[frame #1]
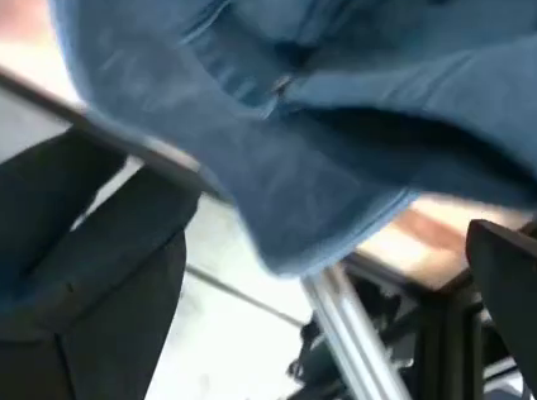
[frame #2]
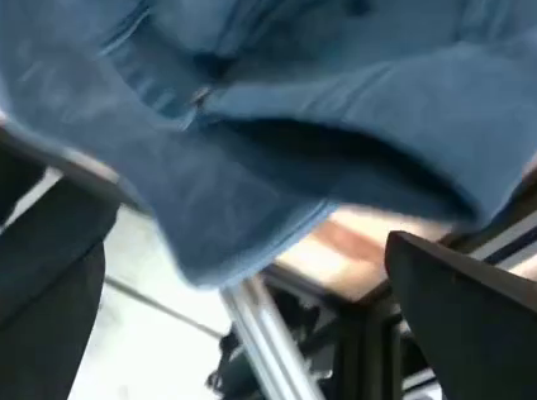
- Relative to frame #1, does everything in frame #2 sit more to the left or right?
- Left
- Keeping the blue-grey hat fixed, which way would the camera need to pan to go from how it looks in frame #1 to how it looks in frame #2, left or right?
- Right
